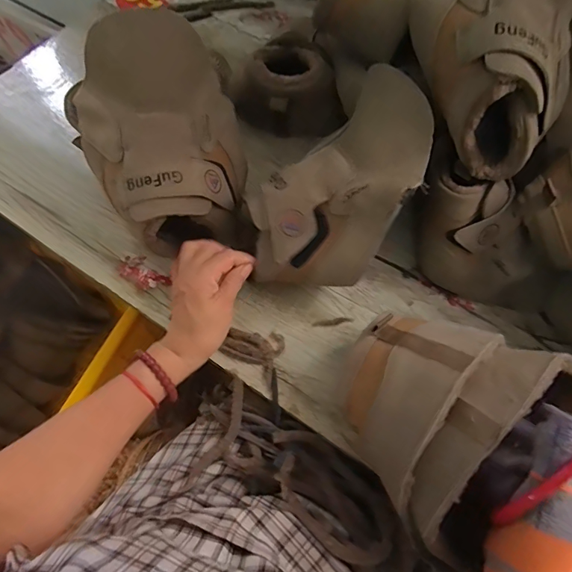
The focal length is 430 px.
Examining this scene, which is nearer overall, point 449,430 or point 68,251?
point 449,430

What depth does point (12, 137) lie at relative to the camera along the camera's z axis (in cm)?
60.4

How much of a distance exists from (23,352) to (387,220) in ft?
2.622

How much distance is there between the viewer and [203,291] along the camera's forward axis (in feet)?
1.299

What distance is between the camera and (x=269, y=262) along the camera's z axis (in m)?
0.438

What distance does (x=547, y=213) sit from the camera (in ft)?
1.356

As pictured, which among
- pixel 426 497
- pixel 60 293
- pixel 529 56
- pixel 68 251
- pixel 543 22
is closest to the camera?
pixel 426 497

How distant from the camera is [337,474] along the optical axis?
43.0 cm

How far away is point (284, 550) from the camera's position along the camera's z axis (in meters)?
0.371

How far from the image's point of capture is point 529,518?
0.943 feet

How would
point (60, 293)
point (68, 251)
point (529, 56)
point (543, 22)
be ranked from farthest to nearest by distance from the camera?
point (60, 293) → point (68, 251) → point (543, 22) → point (529, 56)

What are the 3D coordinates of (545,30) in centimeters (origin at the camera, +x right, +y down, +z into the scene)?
(24.7, -24.2, 40.5)

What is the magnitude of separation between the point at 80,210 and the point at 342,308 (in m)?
0.360

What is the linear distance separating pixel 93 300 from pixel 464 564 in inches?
32.92

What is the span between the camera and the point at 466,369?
1.114 feet

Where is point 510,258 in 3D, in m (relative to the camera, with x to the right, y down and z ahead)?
(0.261, -0.032, 0.497)

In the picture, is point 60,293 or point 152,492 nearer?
point 152,492

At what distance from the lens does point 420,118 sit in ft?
1.344

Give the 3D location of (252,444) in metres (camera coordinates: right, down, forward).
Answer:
(-0.034, 0.162, 0.436)

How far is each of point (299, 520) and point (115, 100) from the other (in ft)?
1.477

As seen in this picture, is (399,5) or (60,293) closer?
(399,5)

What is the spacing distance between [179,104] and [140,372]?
0.277 meters

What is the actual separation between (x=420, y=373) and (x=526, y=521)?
0.391ft
